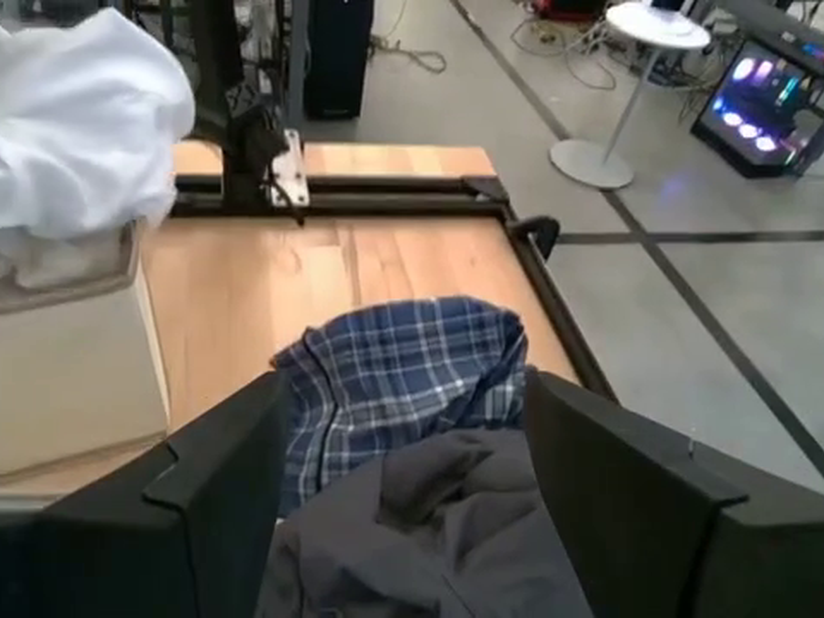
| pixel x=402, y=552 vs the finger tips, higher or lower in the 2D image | lower |
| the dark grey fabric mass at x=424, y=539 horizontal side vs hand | right |
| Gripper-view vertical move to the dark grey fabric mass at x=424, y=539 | down |
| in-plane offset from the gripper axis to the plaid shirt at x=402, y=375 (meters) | right 0.023, down 0.157 |
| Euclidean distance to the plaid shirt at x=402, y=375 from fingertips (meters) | 0.357 |
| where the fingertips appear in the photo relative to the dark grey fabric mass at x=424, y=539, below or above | above |
